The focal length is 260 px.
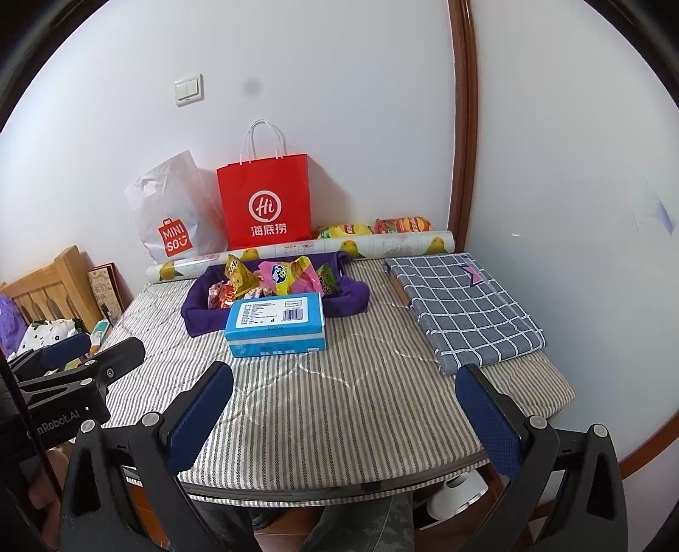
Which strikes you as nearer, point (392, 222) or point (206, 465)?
point (206, 465)

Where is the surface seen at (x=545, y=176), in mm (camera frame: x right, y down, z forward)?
(435, -246, 403)

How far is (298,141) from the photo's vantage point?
627mm

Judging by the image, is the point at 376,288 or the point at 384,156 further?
the point at 384,156

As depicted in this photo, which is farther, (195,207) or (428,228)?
(428,228)

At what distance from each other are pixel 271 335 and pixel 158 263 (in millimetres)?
503

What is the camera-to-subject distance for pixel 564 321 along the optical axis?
40.6cm

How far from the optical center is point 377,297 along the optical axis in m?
0.533

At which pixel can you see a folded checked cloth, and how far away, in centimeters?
(463, 306), 45.8 centimeters

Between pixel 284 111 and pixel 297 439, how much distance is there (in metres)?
0.728

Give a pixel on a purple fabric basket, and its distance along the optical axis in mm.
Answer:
(200, 314), 435 mm

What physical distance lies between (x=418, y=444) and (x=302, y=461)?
140 mm

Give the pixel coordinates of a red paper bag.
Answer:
[265,204]

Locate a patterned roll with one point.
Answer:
(306, 251)

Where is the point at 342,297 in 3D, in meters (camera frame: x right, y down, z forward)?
(-0.005, 0.016, 0.468)

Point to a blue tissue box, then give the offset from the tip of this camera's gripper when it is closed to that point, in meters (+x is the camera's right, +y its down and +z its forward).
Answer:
(276, 325), offset (-0.103, 0.017, 0.247)

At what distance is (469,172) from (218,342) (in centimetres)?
80.0

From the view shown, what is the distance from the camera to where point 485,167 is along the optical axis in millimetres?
615

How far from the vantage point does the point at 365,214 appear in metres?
0.782

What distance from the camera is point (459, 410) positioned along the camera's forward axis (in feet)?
0.985

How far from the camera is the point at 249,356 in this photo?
39.4 cm

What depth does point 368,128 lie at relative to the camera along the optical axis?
0.630 metres

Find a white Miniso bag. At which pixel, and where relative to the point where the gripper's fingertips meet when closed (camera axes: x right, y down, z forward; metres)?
[170,212], offset (-0.449, -0.231, 0.411)
